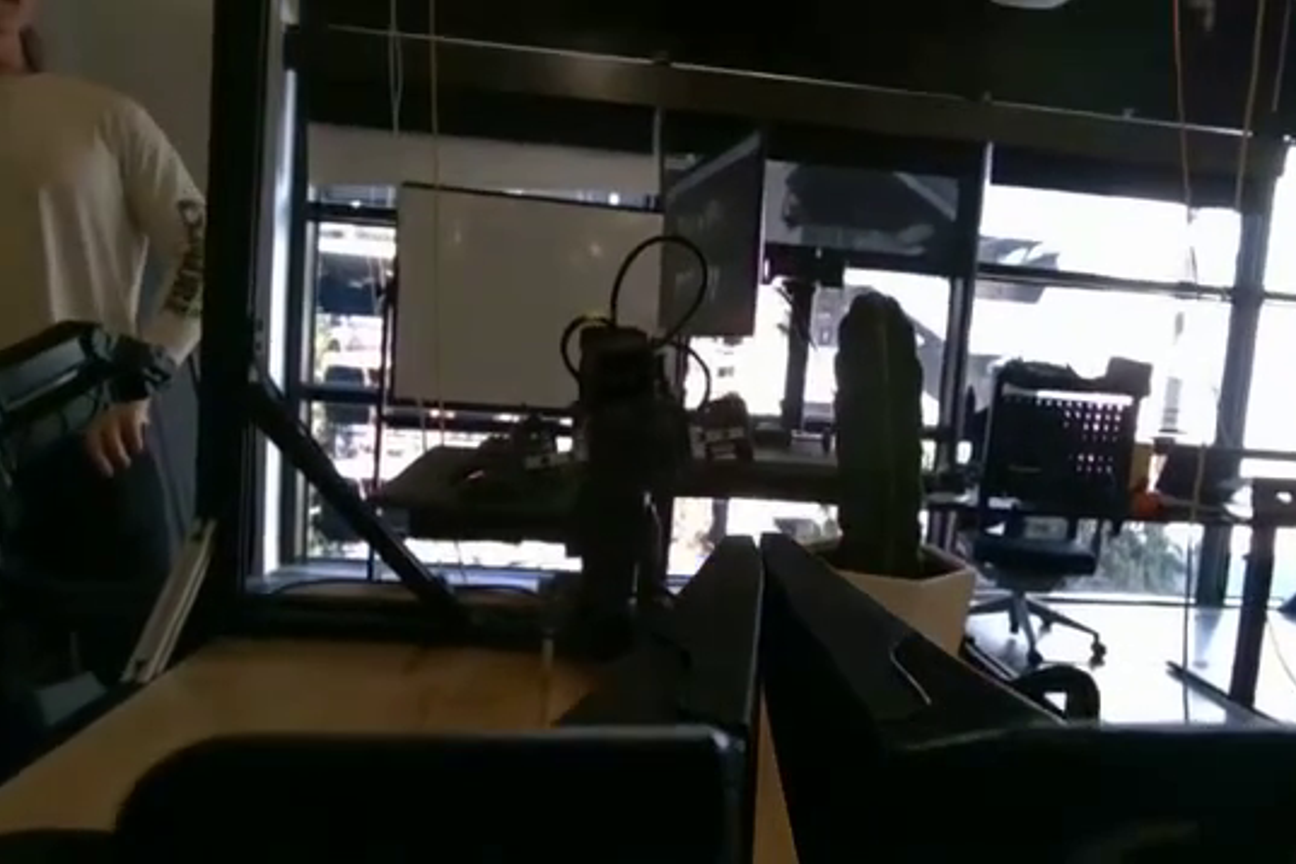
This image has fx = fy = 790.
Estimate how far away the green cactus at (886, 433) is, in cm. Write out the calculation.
True span ≈ 6.5 cm
Edges: (837, 433), (917, 434)
Span in the image = √((917 - 837)² + (434 - 433)²) = 80 px
Distance = focal length × true span / span in the image = 790 × 6.5 / 80 = 64.2 cm
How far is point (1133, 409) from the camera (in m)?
2.690
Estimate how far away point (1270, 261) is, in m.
3.752
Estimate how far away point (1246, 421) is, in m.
3.746
